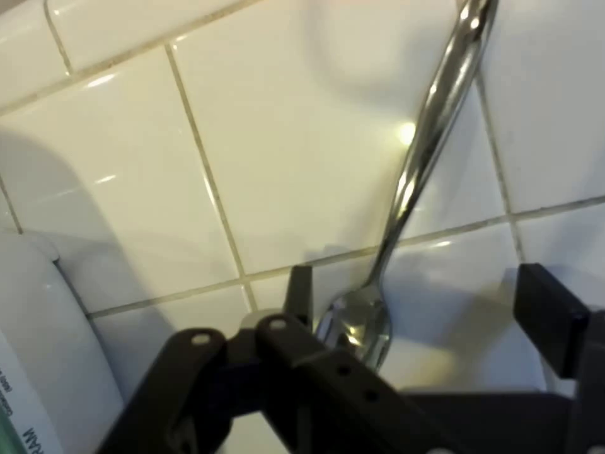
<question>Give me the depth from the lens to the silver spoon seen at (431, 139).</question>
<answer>16.8 centimetres</answer>
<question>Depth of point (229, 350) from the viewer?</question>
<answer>11.8 centimetres</answer>
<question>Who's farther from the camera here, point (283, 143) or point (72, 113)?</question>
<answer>Point (72, 113)</answer>
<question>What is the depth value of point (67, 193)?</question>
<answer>23.3 centimetres</answer>
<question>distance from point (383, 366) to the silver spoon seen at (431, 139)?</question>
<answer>9.9 centimetres</answer>
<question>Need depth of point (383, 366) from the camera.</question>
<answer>19.9 centimetres</answer>
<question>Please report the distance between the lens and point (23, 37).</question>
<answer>21.9 centimetres</answer>
